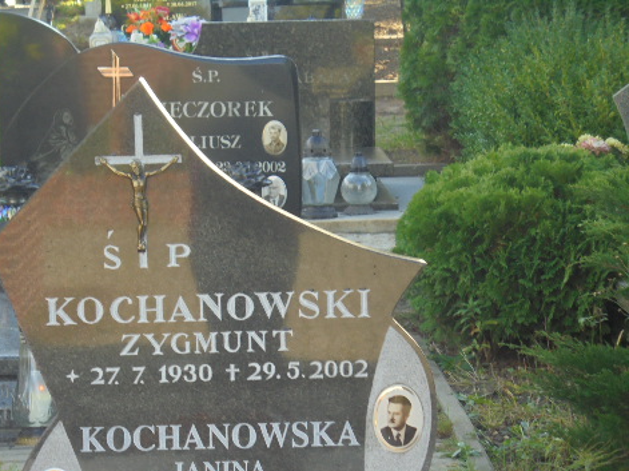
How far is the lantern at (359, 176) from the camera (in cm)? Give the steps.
Endpoints: (359, 153), (359, 206)
Real span: about 19.9 cm
Span in pixels = 206 - 153 = 53 px
Focal length: about 2310 px
Depth = focal length * real span / span in pixels = 2310 * 19.9 / 53 = 867.3 cm
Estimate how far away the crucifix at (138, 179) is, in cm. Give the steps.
Endpoints: (136, 114), (144, 253)
Real span: about 24.6 cm
Span in pixels = sqrt((144 - 136)^2 + (253 - 114)^2) = 139 px
Depth = focal length * real span / span in pixels = 2310 * 24.6 / 139 = 408.8 cm
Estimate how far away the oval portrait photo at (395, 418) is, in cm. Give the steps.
Endpoints: (399, 384), (399, 452)
Real span: about 12.1 cm
Span in pixels = 452 - 384 = 68 px
Depth = focal length * real span / span in pixels = 2310 * 12.1 / 68 = 411.0 cm
